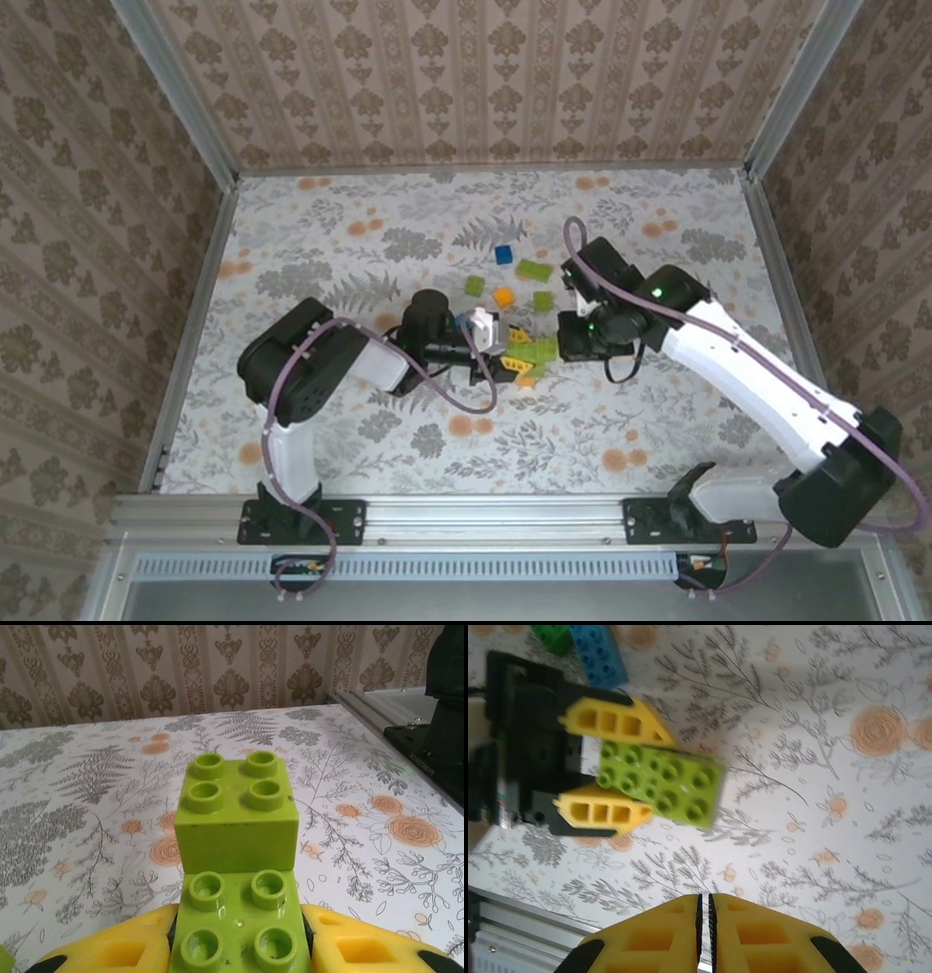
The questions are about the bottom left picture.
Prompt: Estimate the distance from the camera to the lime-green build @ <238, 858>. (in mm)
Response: 81mm

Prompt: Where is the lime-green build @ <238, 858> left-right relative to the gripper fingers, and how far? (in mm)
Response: Left by 1mm

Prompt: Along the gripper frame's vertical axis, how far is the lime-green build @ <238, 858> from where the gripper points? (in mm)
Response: Up by 25mm

